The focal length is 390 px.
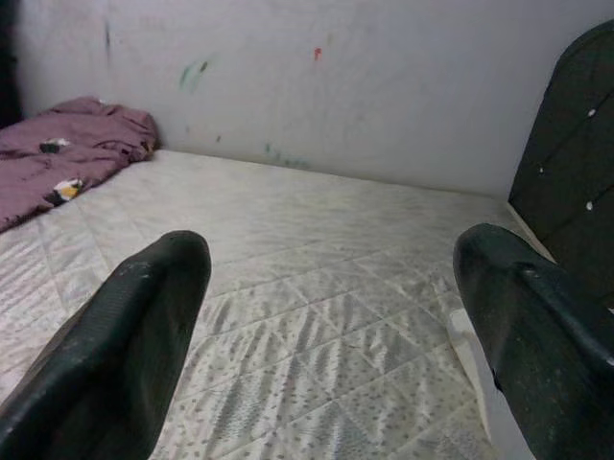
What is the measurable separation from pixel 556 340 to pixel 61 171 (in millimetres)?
1279

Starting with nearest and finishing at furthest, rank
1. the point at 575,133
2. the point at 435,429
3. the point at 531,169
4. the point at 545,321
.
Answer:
1. the point at 545,321
2. the point at 435,429
3. the point at 575,133
4. the point at 531,169

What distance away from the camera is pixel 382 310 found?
72.7 cm

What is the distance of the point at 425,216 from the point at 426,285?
1.125 ft

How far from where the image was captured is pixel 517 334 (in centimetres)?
7.5

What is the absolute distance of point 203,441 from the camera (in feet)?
1.553

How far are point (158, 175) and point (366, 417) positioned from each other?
0.955 meters

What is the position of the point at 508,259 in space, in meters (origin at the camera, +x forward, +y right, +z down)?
(0.082, 0.042, 0.006)

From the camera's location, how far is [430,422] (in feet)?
1.734

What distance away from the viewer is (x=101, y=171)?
3.710 feet

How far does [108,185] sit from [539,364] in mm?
1214

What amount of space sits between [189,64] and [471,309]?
1400 millimetres

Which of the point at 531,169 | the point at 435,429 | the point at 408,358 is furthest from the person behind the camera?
the point at 531,169

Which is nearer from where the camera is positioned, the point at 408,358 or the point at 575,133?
the point at 408,358

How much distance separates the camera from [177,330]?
8.4 centimetres

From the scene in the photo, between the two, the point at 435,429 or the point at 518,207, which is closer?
the point at 435,429

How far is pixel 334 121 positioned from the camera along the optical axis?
4.213ft

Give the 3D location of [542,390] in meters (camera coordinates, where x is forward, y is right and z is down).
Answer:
(0.067, 0.040, 0.028)

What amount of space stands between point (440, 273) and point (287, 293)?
0.349m

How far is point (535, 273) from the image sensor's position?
7.4 cm

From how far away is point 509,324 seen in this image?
0.253 feet

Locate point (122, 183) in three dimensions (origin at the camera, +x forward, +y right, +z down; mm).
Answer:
(1120, -540, -134)

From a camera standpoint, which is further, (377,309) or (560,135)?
(560,135)
